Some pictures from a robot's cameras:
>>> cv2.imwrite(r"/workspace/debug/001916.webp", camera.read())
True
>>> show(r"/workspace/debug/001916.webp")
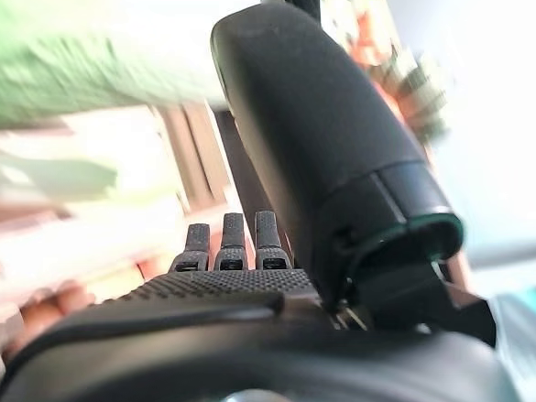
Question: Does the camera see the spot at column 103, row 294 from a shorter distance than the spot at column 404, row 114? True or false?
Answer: True

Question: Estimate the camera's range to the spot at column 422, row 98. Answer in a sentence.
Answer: The spot at column 422, row 98 has a depth from the camera of 508 millimeters.

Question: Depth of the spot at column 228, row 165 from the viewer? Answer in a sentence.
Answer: In this image, the depth of the spot at column 228, row 165 is roughly 517 millimeters.

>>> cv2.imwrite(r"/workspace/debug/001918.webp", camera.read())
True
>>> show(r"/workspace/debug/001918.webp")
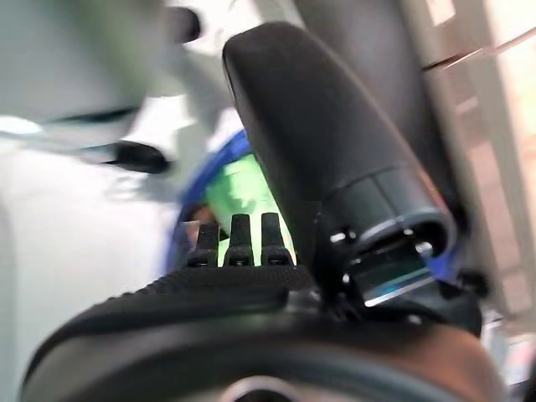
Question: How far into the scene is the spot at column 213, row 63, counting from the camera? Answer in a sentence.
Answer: Looking through the camera, the spot at column 213, row 63 is about 614 millimeters away.

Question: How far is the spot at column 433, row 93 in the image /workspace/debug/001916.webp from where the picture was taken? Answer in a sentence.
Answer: In camera coordinates, the spot at column 433, row 93 in the image /workspace/debug/001916.webp has a depth of 503 millimeters.

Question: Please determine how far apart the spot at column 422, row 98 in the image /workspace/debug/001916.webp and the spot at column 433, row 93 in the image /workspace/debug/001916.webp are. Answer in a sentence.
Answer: The spot at column 422, row 98 in the image /workspace/debug/001916.webp and the spot at column 433, row 93 in the image /workspace/debug/001916.webp are 19 millimeters apart.

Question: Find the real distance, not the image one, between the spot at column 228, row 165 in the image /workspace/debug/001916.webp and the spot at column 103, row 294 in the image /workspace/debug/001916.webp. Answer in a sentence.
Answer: As the crow flies, the spot at column 228, row 165 in the image /workspace/debug/001916.webp to the spot at column 103, row 294 in the image /workspace/debug/001916.webp is 285 millimeters.

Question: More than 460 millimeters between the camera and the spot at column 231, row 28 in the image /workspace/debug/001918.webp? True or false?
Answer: True

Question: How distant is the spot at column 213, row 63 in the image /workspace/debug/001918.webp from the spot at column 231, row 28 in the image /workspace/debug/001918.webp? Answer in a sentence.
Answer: The 3D distance between the spot at column 231, row 28 in the image /workspace/debug/001918.webp and the spot at column 213, row 63 in the image /workspace/debug/001918.webp comes to 99 millimeters.

